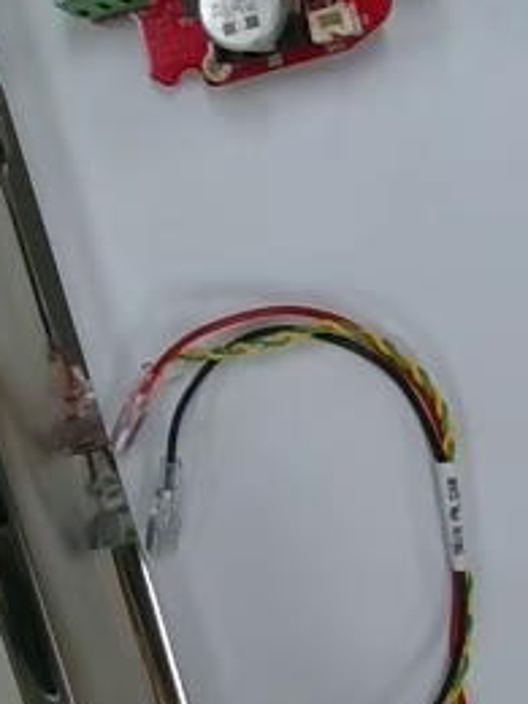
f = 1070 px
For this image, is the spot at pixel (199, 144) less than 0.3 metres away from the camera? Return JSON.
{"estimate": true}
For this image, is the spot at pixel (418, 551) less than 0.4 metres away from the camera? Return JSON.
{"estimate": true}
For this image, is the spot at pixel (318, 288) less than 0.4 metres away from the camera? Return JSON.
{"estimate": true}
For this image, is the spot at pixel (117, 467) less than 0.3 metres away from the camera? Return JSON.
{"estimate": true}
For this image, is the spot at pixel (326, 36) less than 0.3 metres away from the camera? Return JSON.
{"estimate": true}
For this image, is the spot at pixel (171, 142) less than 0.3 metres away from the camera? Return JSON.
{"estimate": true}
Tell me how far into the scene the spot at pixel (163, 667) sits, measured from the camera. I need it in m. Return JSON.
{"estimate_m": 0.248}
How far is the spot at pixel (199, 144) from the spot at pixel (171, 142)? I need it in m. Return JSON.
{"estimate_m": 0.006}
